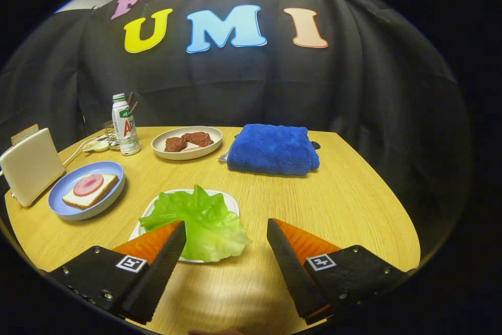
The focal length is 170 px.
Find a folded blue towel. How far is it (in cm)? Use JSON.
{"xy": [273, 149], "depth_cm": 32.8}
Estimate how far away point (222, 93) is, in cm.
68.0
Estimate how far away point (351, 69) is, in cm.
48.0
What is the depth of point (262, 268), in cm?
14.3
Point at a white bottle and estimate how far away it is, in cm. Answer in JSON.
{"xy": [124, 129], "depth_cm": 42.0}
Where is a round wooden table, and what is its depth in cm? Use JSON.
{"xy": [344, 206], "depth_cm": 21.4}
